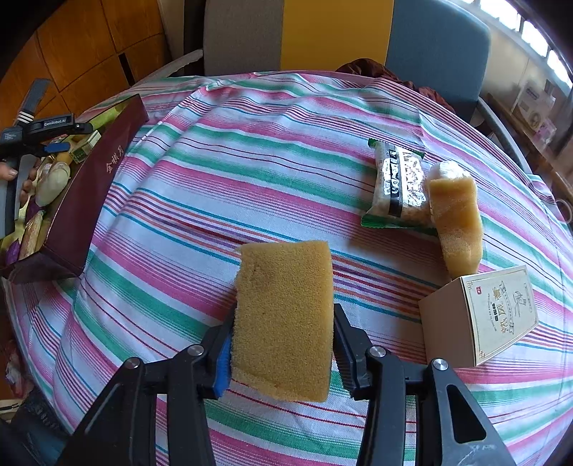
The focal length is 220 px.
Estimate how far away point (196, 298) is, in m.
0.137
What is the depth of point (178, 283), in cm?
14.2
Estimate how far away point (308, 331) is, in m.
0.092
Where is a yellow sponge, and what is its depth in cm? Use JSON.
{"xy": [281, 353], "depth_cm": 8.8}
